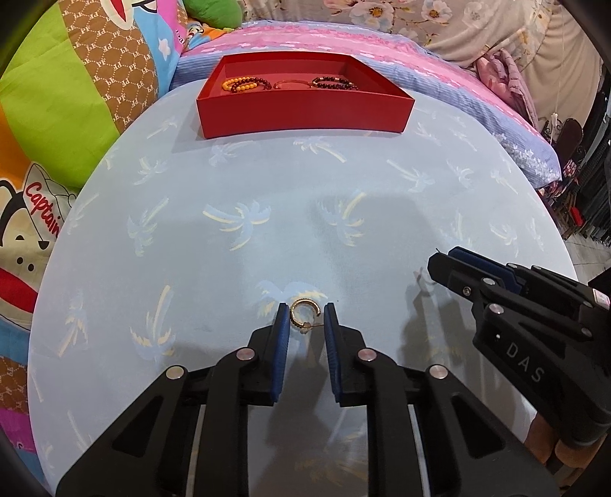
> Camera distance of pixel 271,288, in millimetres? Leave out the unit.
141
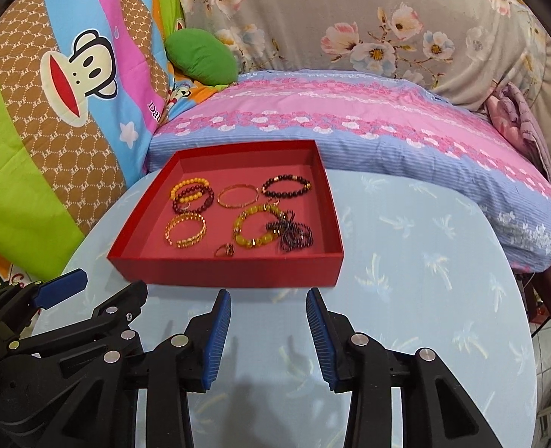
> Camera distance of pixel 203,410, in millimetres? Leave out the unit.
138
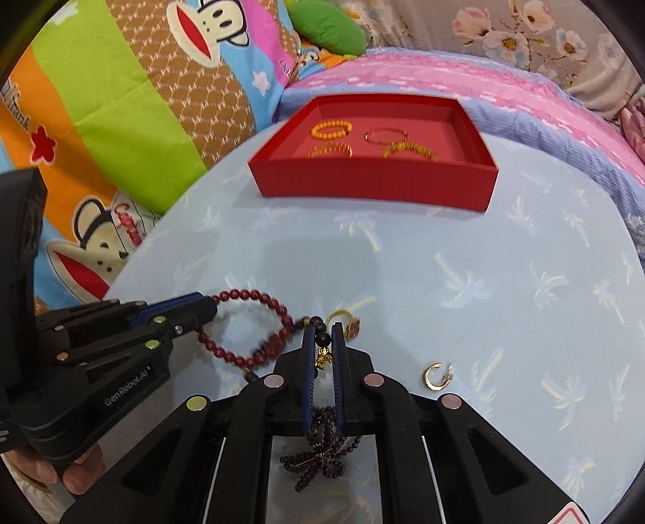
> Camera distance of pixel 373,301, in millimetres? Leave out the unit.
172
